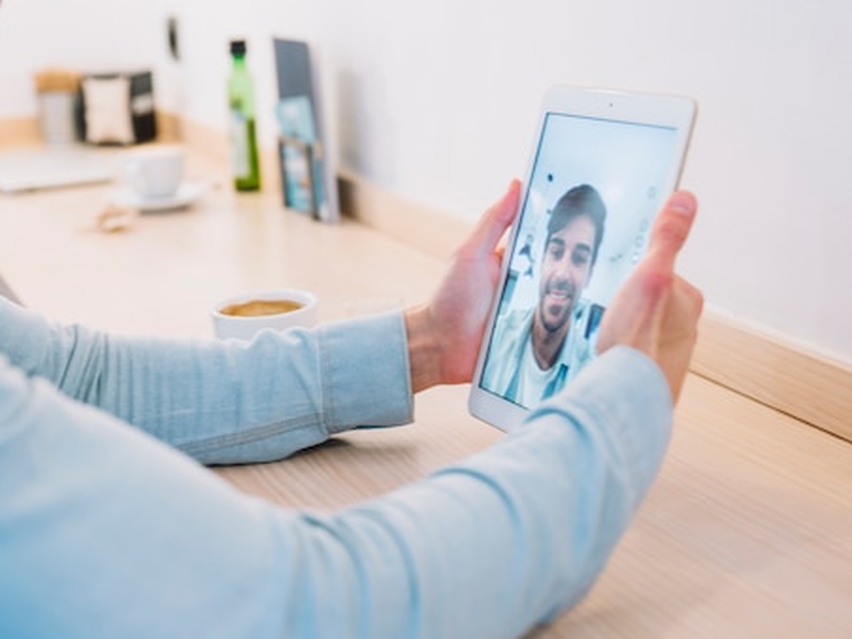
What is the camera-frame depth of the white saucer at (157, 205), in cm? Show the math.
Edges: (109, 199), (205, 191)
Physical size across the view ~ 15.6 cm
Size in the image = sqrt((205 - 109)**2 + (199 - 191)**2) = 96 px
Focal length ~ 1080 px
Distance = focal length * physical size / size in the image = 1080 * 15.6 / 96 = 175.5 cm
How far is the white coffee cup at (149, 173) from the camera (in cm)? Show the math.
Edges: (122, 173), (183, 173)
Physical size across the view ~ 9.9 cm
Size in the image = 183 - 122 = 61 px
Distance = focal length * physical size / size in the image = 1080 * 9.9 / 61 = 175.3 cm
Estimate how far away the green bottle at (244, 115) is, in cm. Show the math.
Edges: (236, 40), (246, 191)
Physical size across the view ~ 25.9 cm
Size in the image = sqrt((246 - 236)**2 + (191 - 40)**2) = 151 px
Distance = focal length * physical size / size in the image = 1080 * 25.9 / 151 = 185.2 cm
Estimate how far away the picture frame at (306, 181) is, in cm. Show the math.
Edges: (296, 137), (301, 211)
Physical size across the view ~ 11.7 cm
Size in the image = sqrt((301 - 296)**2 + (211 - 137)**2) = 74 px
Distance = focal length * physical size / size in the image = 1080 * 11.7 / 74 = 170.8 cm
